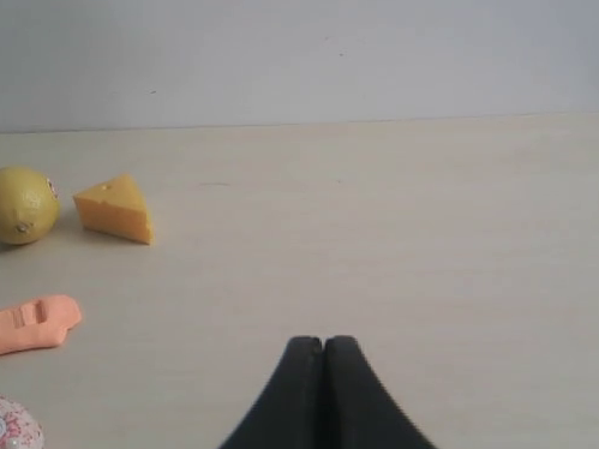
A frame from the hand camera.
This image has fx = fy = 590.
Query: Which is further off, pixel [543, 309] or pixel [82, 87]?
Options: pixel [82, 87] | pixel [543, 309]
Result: pixel [82, 87]
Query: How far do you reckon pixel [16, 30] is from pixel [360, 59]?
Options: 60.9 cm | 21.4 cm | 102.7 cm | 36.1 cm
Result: 36.1 cm
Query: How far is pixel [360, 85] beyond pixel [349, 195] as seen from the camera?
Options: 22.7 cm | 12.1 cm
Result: 12.1 cm
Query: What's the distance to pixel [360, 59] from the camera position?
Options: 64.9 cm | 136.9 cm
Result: 64.9 cm
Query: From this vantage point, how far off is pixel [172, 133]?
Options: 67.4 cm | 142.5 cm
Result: 67.4 cm
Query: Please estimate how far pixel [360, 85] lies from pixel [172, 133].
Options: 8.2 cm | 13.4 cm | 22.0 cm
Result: 22.0 cm
